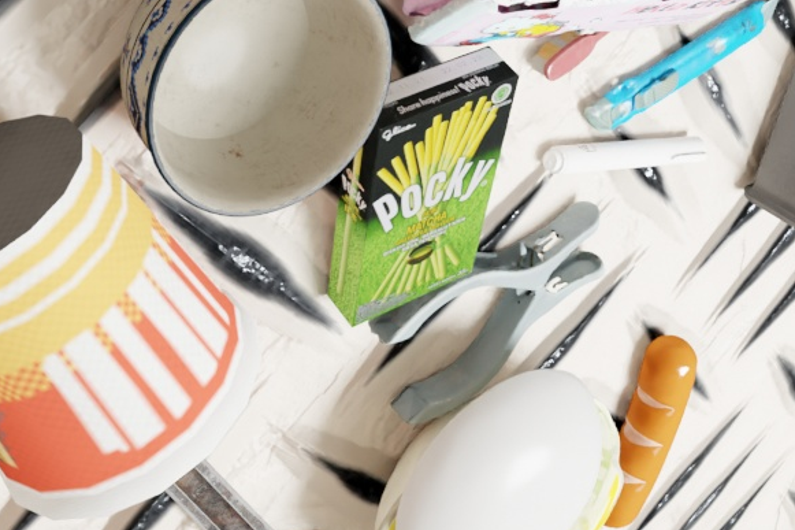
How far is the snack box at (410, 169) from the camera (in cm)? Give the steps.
Edge pixels: (445, 62), (385, 314)
Actual span ≈ 13.2 cm
Span in the image = sqrt((445 - 385)^2 + (314 - 62)^2) = 259 px
Focal length ≈ 1260 px
Depth = focal length * actual span / span in the image = 1260 * 13.2 / 259 = 64.2 cm
